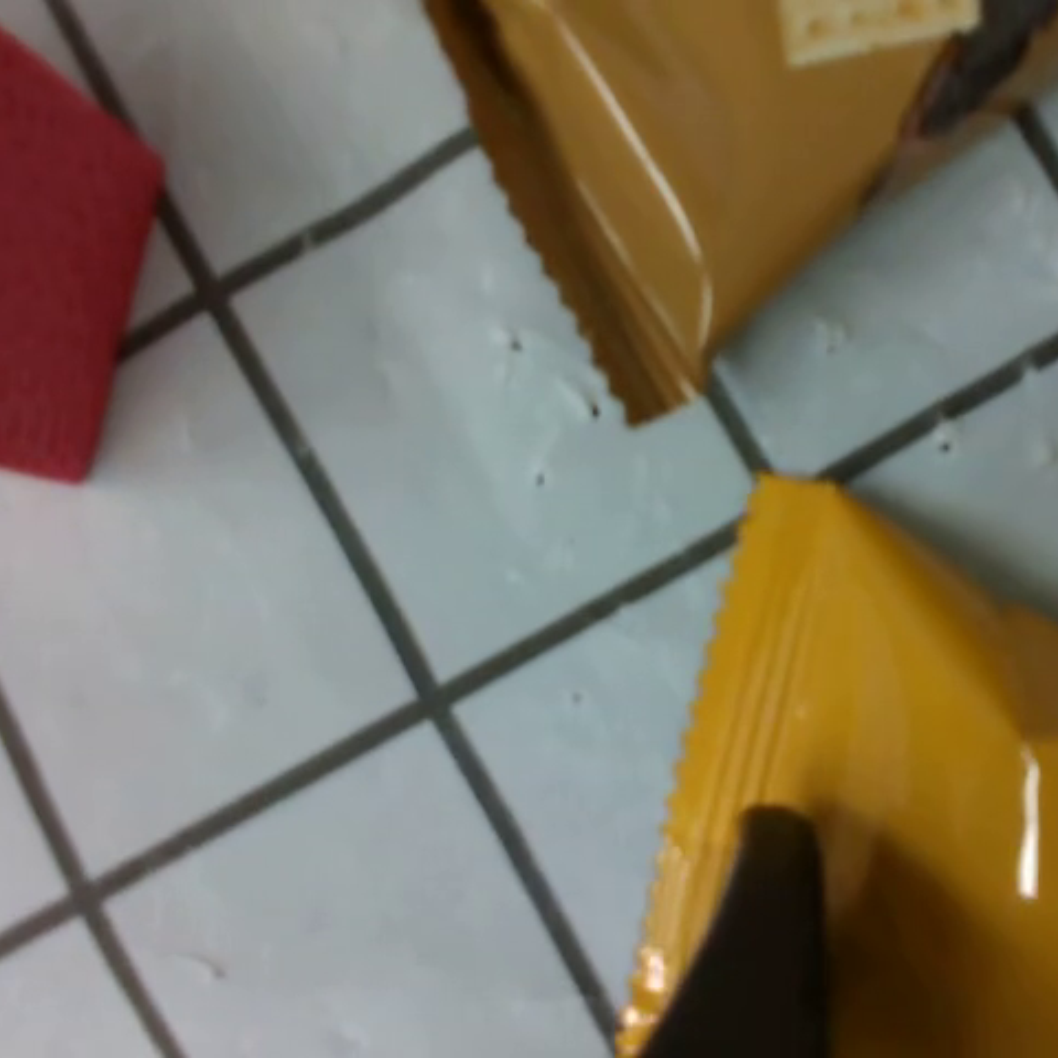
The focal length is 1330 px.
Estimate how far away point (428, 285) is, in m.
0.14
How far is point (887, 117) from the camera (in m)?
0.12
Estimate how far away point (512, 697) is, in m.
0.14
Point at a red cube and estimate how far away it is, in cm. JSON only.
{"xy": [71, 186], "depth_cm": 12.6}
